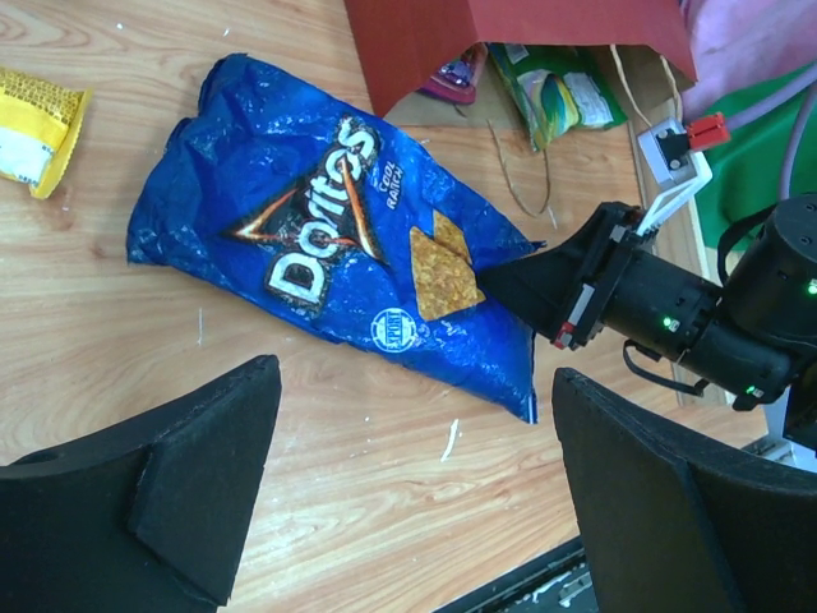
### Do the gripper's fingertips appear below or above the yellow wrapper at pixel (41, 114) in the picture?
Below.

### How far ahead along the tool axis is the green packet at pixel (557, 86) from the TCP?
38.6 cm.

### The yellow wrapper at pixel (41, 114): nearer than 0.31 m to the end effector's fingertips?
Yes.

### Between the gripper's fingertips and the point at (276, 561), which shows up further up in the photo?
The gripper's fingertips.

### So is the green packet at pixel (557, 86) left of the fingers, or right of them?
Right.

